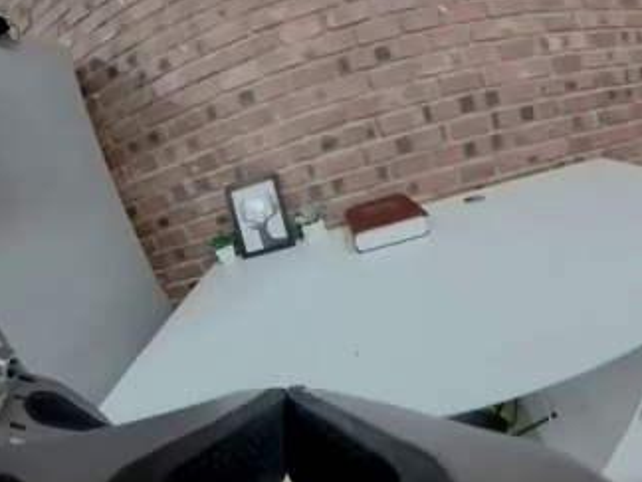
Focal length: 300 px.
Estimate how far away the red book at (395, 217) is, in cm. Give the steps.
True size: about 16.4 cm
Endpoints: (350, 230), (425, 210)
Size in pixels = sqrt((425 - 350)^2 + (230 - 210)^2) = 78 px
Distance from the camera = focal length * true size / size in pixels = 300 * 16.4 / 78 = 63.1 cm
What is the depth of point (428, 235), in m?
0.591
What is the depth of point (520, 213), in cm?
53.2
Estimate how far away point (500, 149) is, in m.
0.701
